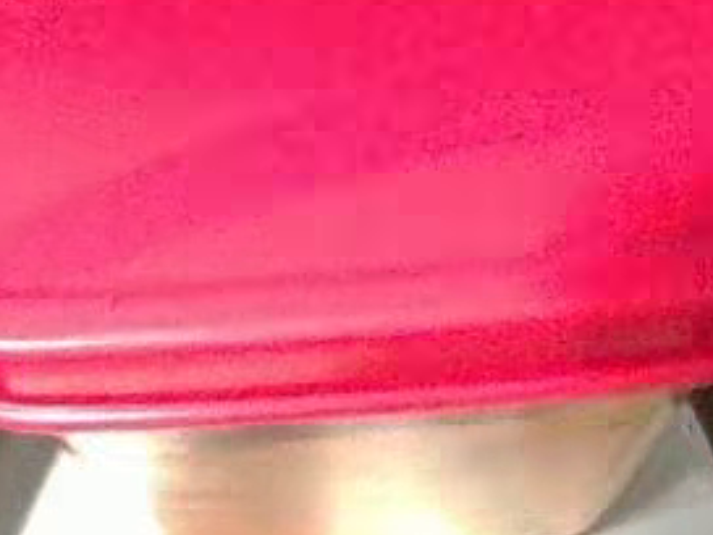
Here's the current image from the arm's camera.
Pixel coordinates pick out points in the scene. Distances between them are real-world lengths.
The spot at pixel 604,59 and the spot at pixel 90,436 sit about 1.6 in from each other.
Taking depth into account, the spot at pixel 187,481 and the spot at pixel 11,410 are 1.1 in apart.
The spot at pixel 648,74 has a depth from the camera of 2.5 in.
